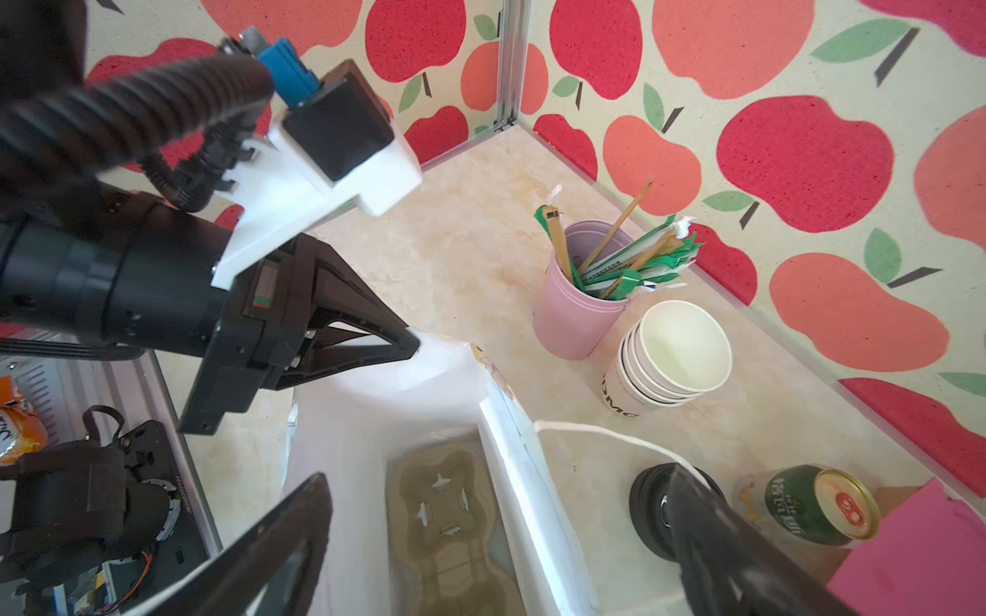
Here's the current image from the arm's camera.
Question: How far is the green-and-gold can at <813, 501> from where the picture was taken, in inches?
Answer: 12.5 inches.

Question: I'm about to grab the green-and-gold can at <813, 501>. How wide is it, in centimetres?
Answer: 6.8 centimetres.

